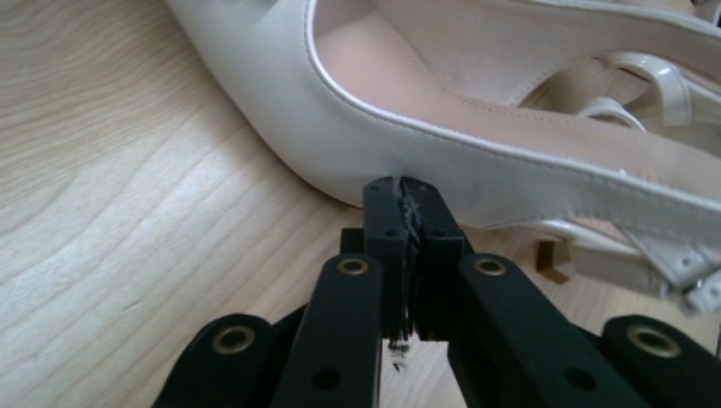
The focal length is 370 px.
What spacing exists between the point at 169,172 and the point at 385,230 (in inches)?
2.66

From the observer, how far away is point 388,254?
0.251ft

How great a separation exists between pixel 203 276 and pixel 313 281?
1.26 inches

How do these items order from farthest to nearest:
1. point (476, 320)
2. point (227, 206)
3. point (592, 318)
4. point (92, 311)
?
point (592, 318), point (227, 206), point (92, 311), point (476, 320)

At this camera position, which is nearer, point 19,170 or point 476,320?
point 476,320

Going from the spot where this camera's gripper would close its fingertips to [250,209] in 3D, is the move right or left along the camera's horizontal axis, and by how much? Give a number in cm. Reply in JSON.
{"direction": "left", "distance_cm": 4.4}

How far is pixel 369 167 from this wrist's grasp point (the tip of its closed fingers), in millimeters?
24

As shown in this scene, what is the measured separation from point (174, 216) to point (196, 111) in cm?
3.4

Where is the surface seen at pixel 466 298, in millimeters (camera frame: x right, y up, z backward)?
(20, -18, -69)

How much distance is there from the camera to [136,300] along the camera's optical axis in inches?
3.67

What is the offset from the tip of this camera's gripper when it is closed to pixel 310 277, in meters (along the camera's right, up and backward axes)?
(-0.026, -0.017, -0.002)

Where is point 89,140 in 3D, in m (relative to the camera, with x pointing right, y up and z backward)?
(-0.073, 0.017, -0.099)

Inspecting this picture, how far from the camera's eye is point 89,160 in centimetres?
9.8

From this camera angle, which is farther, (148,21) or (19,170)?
(148,21)

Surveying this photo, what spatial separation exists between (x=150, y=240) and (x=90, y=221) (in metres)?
0.015

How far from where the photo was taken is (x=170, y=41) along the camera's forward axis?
0.117 meters

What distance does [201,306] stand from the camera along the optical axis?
0.099 meters

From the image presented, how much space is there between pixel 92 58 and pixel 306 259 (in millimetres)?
86

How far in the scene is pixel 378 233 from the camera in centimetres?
7.7

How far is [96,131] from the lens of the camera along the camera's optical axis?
10.0cm

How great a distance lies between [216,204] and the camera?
0.109 m

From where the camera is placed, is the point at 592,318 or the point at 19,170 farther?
the point at 592,318

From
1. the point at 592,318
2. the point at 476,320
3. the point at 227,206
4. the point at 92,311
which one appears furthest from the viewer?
the point at 592,318

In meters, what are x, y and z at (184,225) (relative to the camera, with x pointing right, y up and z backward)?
(-0.049, -0.006, -0.103)

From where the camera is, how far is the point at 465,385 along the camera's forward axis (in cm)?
7.4

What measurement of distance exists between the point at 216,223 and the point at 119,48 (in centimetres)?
6.1

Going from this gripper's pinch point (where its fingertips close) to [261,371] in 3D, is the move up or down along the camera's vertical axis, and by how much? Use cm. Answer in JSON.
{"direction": "down", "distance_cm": 1.8}
